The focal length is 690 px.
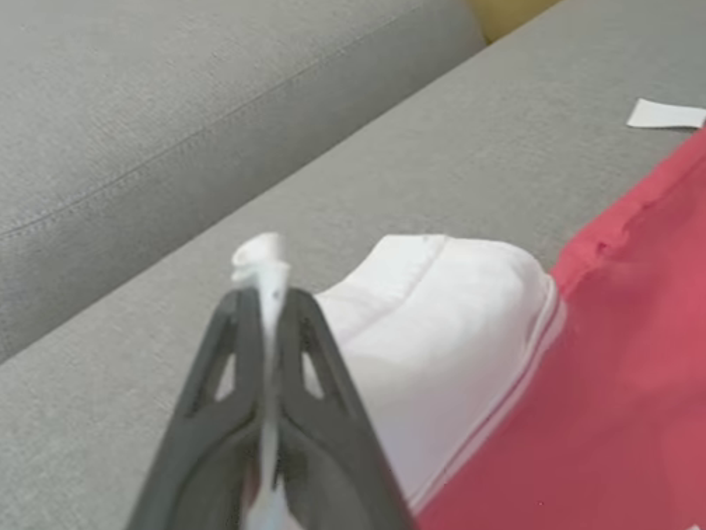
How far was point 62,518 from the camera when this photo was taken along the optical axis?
0.755 ft

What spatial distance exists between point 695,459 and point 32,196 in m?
0.41

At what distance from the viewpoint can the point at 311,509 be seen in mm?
73

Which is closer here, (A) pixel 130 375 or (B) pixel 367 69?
(A) pixel 130 375

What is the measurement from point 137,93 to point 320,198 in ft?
0.77

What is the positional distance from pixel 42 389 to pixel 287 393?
0.24m

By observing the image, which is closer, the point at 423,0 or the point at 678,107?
the point at 678,107

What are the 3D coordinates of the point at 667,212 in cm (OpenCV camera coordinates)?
(12.8, -2.2, 29.7)

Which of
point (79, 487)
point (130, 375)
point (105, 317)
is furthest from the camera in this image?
point (105, 317)

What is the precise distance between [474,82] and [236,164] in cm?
18.7

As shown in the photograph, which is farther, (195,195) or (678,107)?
(195,195)

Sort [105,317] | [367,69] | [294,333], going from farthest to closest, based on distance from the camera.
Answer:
[367,69], [105,317], [294,333]

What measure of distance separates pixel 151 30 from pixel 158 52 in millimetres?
43

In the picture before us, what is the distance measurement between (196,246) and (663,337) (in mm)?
229

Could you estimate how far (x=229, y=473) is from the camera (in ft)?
0.24

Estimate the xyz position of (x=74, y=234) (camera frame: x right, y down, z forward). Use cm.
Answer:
(-19.3, -2.1, 45.5)

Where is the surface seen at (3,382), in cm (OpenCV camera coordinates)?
(-15.9, 5.4, 29.6)

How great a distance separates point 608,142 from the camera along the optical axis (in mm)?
354

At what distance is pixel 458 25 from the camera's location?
673 mm

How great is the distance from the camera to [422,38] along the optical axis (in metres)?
0.64

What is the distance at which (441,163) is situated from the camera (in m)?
0.37

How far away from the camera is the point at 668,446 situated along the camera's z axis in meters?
0.22

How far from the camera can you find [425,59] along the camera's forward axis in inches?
25.07
